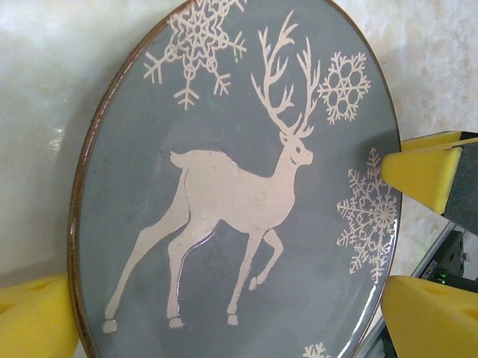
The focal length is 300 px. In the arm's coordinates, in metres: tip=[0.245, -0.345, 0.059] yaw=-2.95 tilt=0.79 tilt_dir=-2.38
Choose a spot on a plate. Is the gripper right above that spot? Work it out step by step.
Plate: pixel (224, 194)
Where the gripper would land: (183, 262)
Gap right in the picture: about 0.020 m
Gap up in the picture: about 0.027 m
Picture right, in the arm's axes = (cos(yaw), sin(yaw)) = (cos(-2.95), sin(-2.95)) = (-0.982, -0.190)
Picture up, in the arm's axes = (-sin(yaw), cos(yaw)) = (0.190, -0.982)
Move = gap right * picture right + gap up * picture up = 0.020 * (-0.982, -0.190) + 0.027 * (0.190, -0.982) = (-0.015, -0.030) m
New position = tip + move = (0.245, -0.345) + (-0.015, -0.030) = (0.230, -0.375) m
Distance to move = sqrt((-0.015)^2 + (-0.030)^2) = 0.034 m
Lined up (within 0.02 m)? 0.034 >= 0.02, so no
